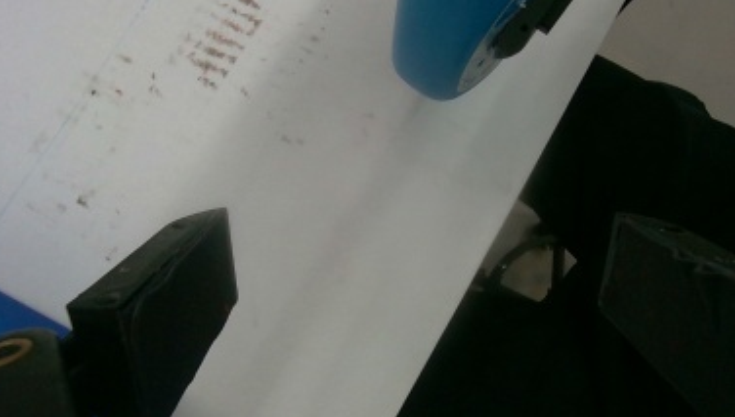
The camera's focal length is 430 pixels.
Is point (491, 357) at less than 30 inches from the camera?
Yes.
Give me the depth of point (14, 288). Use inches. No need to be exact.
That's 11 inches.
What's the range from the camera to point (94, 218)? Use inches. No need to be exact.
Depth: 11 inches.
Pick the farther one: point (59, 231) or point (620, 361).
I think point (620, 361).
Could you estimate how far point (620, 204) is from the camera? Use inches. No need to be exact.
Close to 16 inches.
Could you estimate how far point (499, 337) is from the camera? Use inches. No need to be exact.
Roughly 16 inches from the viewpoint.
